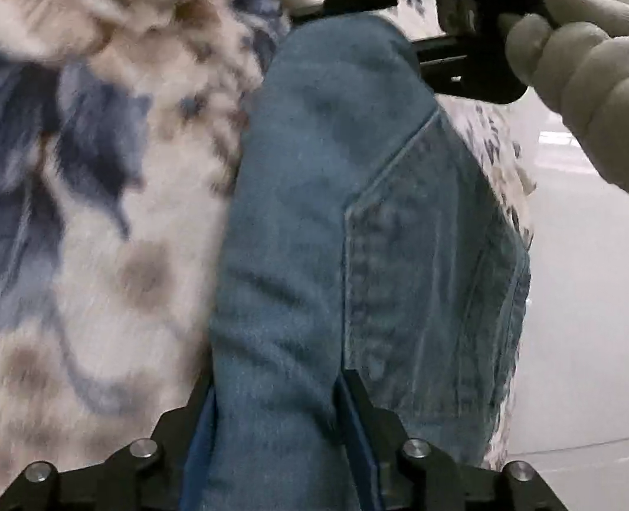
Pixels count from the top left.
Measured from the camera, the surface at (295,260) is 12.6 cm away.
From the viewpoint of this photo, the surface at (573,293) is 57.7 cm away.
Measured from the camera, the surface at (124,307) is 12.9 cm away.
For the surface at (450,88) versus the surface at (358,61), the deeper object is the surface at (450,88).
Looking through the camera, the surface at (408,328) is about 15.5 cm away.
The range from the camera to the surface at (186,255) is 15.2 cm.
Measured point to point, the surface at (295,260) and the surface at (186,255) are 5.6 cm apart.
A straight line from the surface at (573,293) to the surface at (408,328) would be 63.4 cm long.
